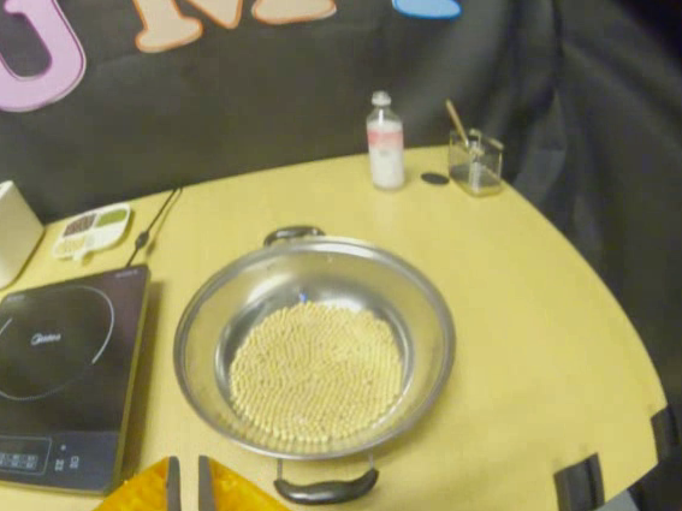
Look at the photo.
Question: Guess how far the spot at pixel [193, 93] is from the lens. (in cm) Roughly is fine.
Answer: 64 centimeters.

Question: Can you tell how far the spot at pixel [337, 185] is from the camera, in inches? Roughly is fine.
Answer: 29 inches.

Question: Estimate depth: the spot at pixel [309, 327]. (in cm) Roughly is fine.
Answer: 46 centimeters.

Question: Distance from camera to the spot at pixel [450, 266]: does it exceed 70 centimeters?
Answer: Nope.

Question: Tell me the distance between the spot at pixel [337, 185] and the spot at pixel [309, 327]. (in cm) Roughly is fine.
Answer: 38 centimeters.

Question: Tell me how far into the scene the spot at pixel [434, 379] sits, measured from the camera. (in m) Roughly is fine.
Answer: 0.34 meters.

